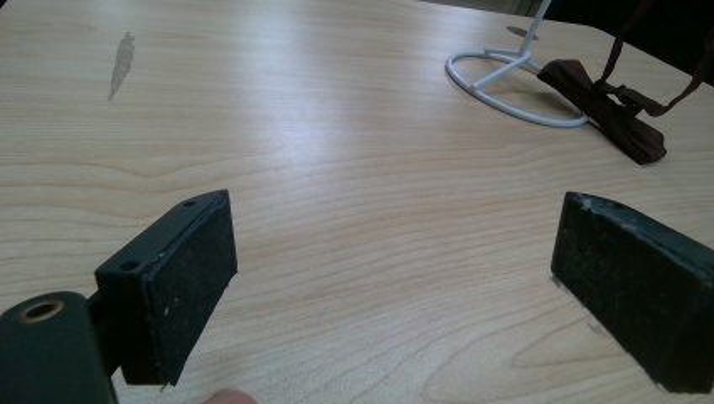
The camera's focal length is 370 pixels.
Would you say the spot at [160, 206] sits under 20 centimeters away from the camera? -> yep
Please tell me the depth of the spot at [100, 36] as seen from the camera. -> 24.1 centimeters
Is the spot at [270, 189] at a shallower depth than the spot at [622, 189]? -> yep
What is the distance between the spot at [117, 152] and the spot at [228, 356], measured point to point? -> 11.3 centimeters
